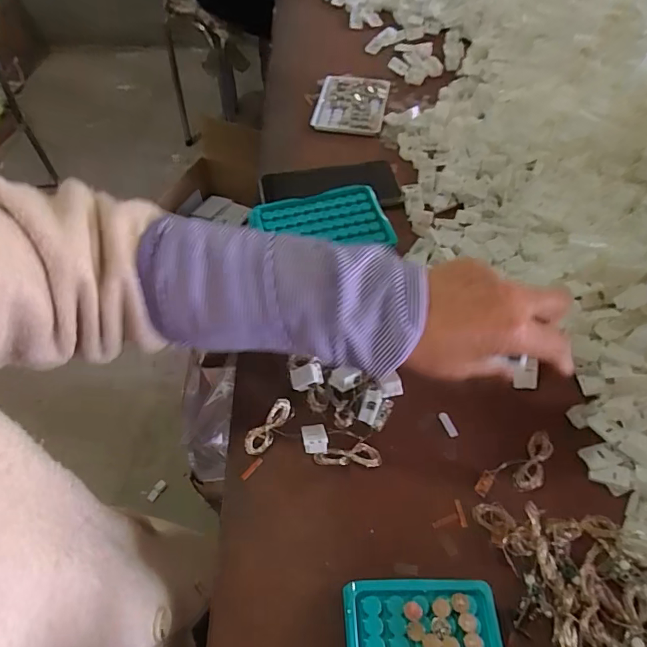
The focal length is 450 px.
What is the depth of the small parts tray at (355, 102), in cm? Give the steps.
Edges: (313, 109), (386, 109)
Real span ≈ 10.4 cm
Span in the image = 386 - 313 = 73 px
Depth = focal length · real span / span in the image = 450 · 10.4 / 73 = 64.1 cm
